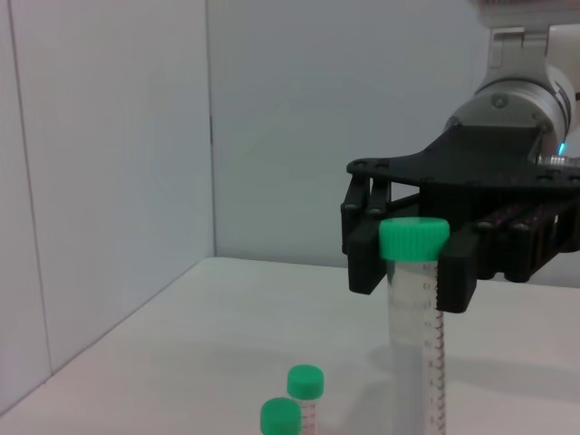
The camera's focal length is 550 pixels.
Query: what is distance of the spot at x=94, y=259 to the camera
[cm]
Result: about 58.4 cm
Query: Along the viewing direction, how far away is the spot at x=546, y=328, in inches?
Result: about 25.9 in
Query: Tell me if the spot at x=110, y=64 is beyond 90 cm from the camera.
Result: nope
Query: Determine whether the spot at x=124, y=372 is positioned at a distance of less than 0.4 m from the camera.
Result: nope
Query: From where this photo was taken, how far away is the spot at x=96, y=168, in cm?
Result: about 57.1 cm
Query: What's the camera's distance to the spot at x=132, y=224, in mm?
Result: about 651 mm
